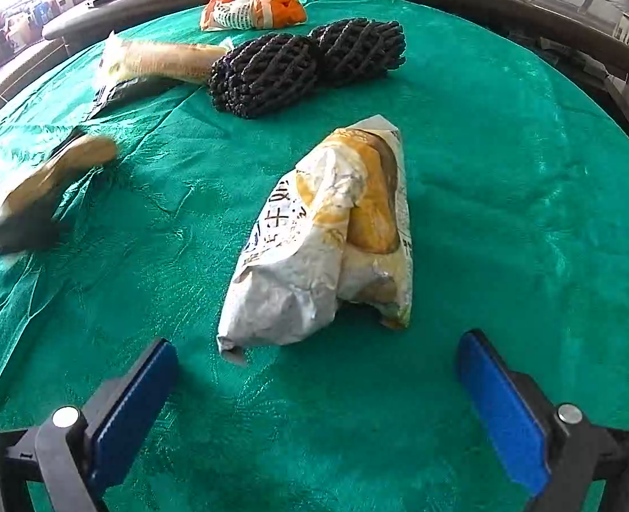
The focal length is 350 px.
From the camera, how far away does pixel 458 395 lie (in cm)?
10.0

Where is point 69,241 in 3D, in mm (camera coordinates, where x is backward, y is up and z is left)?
(-142, 7, 120)

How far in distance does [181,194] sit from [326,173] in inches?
3.33

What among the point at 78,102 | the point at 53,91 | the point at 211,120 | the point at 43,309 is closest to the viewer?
the point at 43,309

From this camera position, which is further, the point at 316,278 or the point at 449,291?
the point at 449,291

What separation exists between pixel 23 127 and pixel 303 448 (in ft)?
1.14

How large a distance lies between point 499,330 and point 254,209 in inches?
4.33

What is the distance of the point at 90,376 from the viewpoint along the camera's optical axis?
10.6cm

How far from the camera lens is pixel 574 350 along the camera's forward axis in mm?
103

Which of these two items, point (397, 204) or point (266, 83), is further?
point (266, 83)

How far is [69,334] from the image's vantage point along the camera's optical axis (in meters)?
0.12

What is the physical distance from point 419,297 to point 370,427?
0.05m

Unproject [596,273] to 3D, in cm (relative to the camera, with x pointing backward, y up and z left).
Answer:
(-12.1, -0.8, -12.7)

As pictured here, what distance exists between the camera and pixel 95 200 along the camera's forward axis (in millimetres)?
157

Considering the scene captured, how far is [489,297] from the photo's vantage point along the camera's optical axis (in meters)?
0.12

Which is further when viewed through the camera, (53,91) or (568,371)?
(53,91)

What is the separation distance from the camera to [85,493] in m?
0.04

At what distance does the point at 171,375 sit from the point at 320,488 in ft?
0.19

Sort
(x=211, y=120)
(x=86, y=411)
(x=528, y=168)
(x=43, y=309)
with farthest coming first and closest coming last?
(x=211, y=120) → (x=528, y=168) → (x=43, y=309) → (x=86, y=411)

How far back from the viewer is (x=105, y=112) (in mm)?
212

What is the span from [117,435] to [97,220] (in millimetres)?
118

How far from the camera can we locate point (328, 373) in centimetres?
10.8

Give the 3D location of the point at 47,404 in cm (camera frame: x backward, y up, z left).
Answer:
(-9.8, -5.8, 10.4)
